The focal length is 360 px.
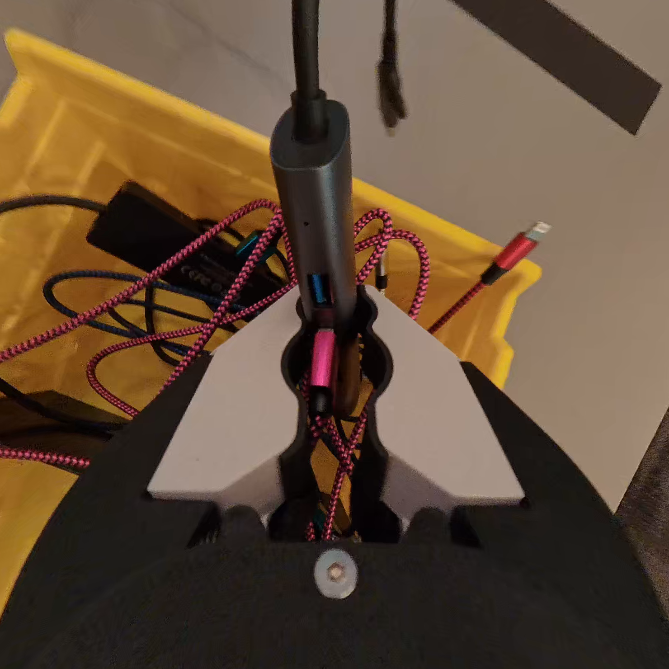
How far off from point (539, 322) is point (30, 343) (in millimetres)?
282

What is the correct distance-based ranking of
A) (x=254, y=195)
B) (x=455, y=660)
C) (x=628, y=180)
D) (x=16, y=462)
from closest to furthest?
1. (x=455, y=660)
2. (x=254, y=195)
3. (x=16, y=462)
4. (x=628, y=180)

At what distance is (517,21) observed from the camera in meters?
0.26

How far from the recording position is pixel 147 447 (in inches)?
2.81

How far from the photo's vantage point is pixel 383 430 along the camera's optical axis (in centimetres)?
7.6

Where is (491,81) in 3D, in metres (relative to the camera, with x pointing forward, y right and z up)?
(0.252, 0.112, 0.180)

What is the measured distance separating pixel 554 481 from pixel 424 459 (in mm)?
23

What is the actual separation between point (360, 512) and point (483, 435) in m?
0.13

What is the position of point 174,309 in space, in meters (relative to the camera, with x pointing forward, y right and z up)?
(0.209, -0.092, 0.015)

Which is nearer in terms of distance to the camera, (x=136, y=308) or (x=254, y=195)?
(x=254, y=195)

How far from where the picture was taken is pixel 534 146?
25.4cm

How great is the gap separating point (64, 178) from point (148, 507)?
6.59 inches

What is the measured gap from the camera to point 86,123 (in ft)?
0.52

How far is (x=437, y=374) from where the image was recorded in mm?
90

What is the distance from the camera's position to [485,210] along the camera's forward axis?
24.9 cm

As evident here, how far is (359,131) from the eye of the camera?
0.794 ft

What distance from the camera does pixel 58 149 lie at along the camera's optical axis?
153mm

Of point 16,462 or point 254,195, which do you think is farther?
point 16,462

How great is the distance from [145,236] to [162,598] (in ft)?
0.48

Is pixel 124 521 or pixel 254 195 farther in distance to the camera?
pixel 254 195

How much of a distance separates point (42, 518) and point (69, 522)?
0.695 ft

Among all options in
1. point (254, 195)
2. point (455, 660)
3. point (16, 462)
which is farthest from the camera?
point (16, 462)

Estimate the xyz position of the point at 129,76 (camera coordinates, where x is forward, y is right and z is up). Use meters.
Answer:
(0.228, -0.131, 0.166)
